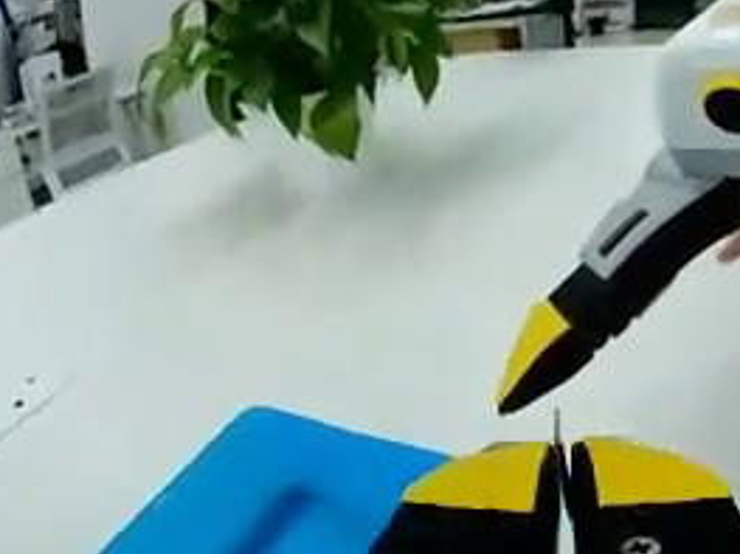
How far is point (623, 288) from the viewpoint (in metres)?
0.220

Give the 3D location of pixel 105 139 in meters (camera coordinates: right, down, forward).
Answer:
(-1.332, -0.585, 2.659)

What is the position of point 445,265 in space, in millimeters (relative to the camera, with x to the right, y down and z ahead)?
(64, -10, 502)

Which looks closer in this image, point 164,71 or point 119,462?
point 119,462

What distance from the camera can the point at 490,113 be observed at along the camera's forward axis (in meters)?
0.989

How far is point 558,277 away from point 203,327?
0.291m

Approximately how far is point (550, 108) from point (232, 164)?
55.4 cm

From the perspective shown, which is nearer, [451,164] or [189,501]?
[189,501]

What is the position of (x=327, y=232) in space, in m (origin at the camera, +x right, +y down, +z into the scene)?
(-0.045, -0.046, 0.626)

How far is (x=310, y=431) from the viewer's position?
27.3 cm

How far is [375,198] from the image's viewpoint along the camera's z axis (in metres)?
0.691

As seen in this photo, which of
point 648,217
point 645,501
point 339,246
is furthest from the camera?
point 339,246

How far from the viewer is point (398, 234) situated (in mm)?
580

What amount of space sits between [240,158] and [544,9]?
126.7 cm

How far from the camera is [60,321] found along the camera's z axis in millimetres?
541

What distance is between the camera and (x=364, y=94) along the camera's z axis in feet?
2.032

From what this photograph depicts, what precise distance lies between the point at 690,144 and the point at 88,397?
431 millimetres

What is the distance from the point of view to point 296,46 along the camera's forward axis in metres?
0.587

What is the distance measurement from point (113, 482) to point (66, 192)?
257.6 cm

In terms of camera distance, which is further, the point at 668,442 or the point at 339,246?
the point at 339,246

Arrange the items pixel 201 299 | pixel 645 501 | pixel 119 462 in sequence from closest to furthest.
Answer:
pixel 645 501 < pixel 119 462 < pixel 201 299

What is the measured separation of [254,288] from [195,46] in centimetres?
29.0

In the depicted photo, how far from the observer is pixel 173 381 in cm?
42.0
